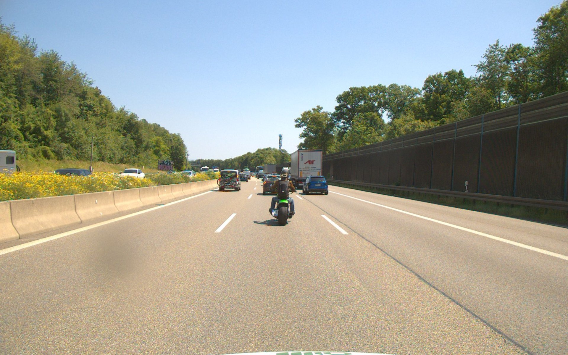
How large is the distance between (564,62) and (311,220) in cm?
6755

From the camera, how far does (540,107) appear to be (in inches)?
839

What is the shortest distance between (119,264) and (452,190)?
2289 cm

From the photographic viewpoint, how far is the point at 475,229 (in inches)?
556

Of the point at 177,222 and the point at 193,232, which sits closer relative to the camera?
the point at 193,232

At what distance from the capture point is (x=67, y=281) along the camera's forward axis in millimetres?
6775

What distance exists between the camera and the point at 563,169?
1929 cm

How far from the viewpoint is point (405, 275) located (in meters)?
7.39

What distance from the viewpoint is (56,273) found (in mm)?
7400

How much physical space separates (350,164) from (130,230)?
5624cm

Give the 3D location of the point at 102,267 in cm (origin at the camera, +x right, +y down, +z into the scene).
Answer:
(-303, 143, 776)

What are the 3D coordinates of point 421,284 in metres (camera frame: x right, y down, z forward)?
(1.87, 1.47, 6.72)

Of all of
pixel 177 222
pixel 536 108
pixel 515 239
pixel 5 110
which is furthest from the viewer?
pixel 5 110

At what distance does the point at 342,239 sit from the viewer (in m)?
11.4

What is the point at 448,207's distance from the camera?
24.0m

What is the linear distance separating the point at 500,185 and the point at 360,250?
17.6 meters

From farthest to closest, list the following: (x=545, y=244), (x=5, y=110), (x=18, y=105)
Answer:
(x=18, y=105)
(x=5, y=110)
(x=545, y=244)

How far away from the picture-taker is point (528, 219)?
698 inches

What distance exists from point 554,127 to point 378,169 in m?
31.6

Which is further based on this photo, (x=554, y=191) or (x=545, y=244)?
(x=554, y=191)

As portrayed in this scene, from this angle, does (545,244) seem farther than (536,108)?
No

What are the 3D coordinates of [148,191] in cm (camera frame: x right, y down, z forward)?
(-666, 75, 2266)

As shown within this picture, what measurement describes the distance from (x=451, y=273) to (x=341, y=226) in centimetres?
697
